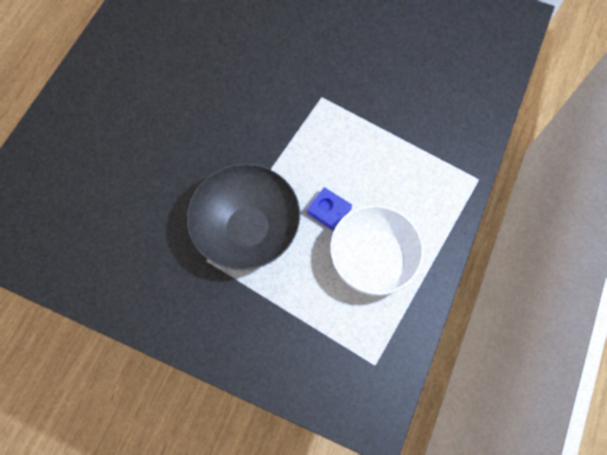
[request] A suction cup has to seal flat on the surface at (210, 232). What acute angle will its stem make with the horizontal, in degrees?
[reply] Around 54°
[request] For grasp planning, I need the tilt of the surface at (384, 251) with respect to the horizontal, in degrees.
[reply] Around 0°
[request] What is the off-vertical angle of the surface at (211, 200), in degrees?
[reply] Around 48°
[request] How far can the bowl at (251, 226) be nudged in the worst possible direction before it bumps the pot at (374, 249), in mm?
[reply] Around 73 millimeters
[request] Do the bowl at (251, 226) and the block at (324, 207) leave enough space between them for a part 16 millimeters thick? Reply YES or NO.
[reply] YES
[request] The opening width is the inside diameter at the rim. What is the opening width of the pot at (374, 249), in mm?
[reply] Around 183 millimeters
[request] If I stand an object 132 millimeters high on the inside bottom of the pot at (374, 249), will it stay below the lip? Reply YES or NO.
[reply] NO
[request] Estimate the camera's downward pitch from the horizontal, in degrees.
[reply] Around 70°
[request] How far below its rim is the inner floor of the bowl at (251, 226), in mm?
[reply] Around 73 millimeters
